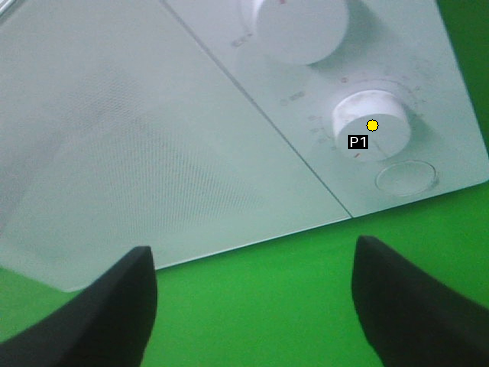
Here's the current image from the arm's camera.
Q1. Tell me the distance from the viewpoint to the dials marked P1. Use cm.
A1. 18.8 centimetres.

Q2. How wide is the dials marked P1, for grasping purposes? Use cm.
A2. 3.6 centimetres.

